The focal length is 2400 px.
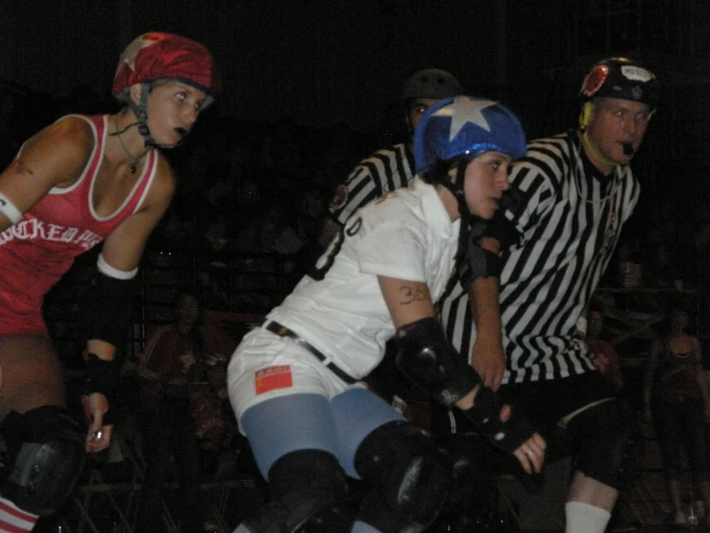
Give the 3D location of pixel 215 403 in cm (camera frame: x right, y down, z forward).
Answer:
(-78, 76, 1334)

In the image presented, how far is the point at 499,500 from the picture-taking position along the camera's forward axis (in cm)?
1297

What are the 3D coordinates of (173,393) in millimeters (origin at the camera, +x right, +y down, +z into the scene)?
(-968, 673, 12773)

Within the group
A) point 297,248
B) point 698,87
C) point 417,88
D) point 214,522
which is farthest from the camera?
point 698,87

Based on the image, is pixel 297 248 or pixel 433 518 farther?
pixel 297 248

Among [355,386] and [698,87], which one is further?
[698,87]

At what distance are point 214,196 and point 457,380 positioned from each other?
13.1 m

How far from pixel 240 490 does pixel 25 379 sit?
844cm

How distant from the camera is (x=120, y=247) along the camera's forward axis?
715cm

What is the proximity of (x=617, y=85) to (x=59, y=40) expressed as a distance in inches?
473

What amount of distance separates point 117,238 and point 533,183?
1.35 meters

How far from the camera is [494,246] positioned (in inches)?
275

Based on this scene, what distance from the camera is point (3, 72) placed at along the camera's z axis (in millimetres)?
18031

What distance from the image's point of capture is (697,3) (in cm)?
2922

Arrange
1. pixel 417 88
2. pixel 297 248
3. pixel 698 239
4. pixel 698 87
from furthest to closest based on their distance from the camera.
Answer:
1. pixel 698 87
2. pixel 698 239
3. pixel 297 248
4. pixel 417 88

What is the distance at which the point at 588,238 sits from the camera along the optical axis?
7879 mm

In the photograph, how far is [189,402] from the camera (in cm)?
1285

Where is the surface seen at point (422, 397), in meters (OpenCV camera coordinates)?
(0.37, 0.72, 13.08)

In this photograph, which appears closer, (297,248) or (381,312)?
(381,312)

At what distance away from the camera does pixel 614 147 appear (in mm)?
7793

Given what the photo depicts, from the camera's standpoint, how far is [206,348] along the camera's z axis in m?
14.0

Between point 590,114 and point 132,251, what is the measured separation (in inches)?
66.9

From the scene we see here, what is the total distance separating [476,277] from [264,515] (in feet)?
5.78
